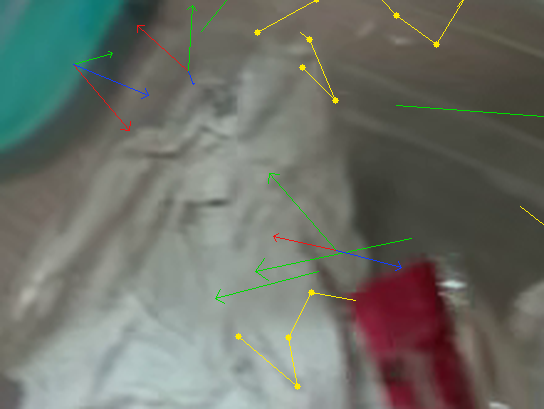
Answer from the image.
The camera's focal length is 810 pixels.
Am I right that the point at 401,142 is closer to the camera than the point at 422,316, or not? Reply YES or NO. NO
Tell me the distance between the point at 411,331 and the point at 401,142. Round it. 8 centimetres
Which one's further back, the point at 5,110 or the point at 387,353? the point at 5,110
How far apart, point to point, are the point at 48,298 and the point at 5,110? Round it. 6 centimetres
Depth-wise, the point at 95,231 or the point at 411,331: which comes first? the point at 411,331
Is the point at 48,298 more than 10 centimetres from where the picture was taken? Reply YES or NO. YES
